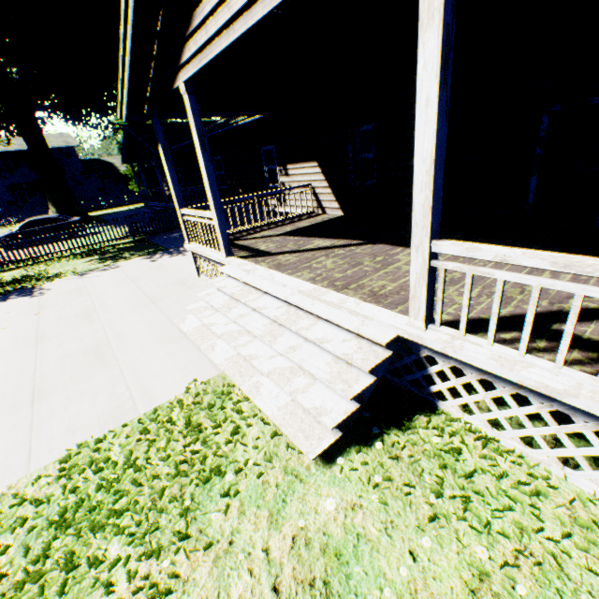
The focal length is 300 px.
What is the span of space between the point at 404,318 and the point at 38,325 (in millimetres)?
8762

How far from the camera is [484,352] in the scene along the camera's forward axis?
287 centimetres

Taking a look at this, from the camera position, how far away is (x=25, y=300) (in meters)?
9.40

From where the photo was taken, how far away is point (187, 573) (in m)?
2.47

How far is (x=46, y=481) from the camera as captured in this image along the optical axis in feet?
11.2

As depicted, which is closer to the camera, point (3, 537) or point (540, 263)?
point (540, 263)

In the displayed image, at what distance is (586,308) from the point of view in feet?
11.4

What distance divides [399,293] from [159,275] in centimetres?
838

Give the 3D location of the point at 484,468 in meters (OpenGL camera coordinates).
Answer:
(1.82, -1.66, -2.95)

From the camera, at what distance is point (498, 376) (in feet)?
9.68

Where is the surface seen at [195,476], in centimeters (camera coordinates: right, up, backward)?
(-112, -190, -320)

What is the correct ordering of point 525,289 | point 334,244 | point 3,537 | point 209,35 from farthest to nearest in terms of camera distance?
point 334,244 → point 209,35 → point 525,289 → point 3,537

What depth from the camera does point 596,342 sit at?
2928mm

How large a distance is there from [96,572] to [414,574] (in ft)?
8.56

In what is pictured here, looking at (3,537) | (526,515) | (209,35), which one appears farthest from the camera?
(209,35)

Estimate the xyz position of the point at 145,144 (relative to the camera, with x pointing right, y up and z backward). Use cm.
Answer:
(-1026, 1032, -1995)

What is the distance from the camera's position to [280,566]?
7.99ft

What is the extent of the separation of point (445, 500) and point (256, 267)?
4740mm

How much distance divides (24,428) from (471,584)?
5567 millimetres

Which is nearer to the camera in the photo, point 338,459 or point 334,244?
point 338,459

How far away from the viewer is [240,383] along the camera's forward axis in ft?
14.1

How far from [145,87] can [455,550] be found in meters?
9.55

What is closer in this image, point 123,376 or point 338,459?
point 338,459
